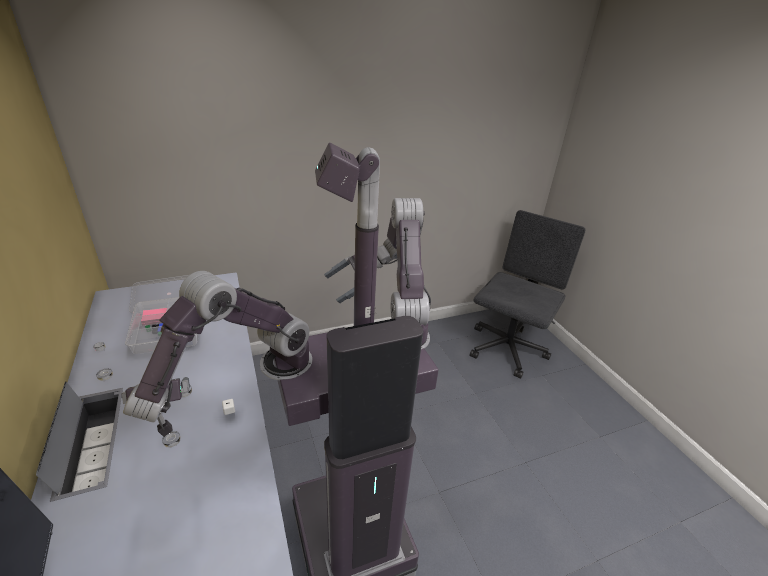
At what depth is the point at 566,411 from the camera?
2.531 meters

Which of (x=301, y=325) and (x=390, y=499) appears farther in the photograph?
(x=390, y=499)

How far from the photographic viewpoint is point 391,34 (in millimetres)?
2096

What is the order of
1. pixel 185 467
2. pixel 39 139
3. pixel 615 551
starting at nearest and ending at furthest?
pixel 185 467 < pixel 39 139 < pixel 615 551

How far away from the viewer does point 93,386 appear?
4.998 ft

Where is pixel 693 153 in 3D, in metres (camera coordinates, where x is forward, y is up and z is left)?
(2.056, 0.642, -1.478)

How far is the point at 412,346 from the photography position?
40.28 inches

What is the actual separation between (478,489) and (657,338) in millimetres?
1299

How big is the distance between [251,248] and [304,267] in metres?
0.337

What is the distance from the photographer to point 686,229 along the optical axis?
2.142 metres

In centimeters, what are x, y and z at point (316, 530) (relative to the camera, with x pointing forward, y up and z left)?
(164.2, -92.5, 25.7)

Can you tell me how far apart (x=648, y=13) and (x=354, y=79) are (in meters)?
1.509

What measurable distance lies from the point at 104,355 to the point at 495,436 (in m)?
1.904

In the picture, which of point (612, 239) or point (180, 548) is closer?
point (180, 548)

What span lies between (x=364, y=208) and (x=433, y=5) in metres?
1.714

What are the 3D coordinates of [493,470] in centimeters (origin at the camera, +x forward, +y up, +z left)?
(217.5, -92.2, -55.3)

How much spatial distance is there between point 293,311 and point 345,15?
1.645 m

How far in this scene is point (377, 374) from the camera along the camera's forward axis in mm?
1030

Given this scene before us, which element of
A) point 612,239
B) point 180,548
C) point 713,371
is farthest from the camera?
point 612,239

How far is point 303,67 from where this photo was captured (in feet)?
6.670

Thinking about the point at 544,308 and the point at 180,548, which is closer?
the point at 180,548

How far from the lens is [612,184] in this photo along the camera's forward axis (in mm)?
2503

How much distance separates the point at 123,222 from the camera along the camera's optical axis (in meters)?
2.105
